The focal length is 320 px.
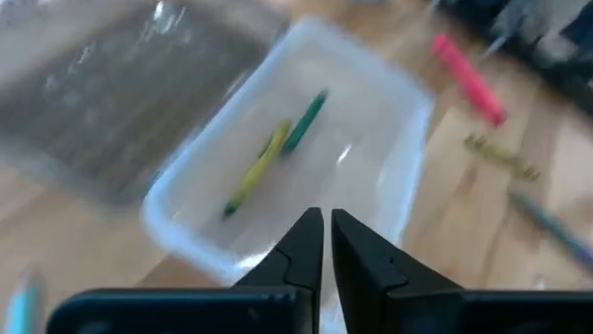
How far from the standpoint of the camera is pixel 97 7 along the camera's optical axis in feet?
0.787

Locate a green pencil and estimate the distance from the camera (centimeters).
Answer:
(306, 122), 25.3 centimeters

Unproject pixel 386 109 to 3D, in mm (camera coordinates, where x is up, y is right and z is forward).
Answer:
(53, 84, 296)

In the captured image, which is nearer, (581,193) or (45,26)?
(45,26)

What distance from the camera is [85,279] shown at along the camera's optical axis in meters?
0.159

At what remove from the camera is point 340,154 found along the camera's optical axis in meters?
0.256

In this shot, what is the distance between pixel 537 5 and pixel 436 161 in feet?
1.120

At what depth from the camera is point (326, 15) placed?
1.168 feet

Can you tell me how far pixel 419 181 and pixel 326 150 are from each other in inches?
3.43

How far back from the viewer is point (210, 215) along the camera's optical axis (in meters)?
0.196

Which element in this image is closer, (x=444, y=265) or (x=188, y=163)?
(x=188, y=163)

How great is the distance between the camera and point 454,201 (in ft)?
0.895

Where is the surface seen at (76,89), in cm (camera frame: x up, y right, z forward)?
(4.9, -14.0, 20.5)

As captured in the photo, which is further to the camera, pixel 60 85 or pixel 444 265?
pixel 444 265

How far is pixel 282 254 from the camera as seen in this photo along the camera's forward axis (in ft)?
0.236

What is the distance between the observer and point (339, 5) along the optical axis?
0.376 meters

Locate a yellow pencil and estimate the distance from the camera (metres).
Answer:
(257, 167), 0.220 metres

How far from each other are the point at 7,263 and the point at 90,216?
0.126 feet

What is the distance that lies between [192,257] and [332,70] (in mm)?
201
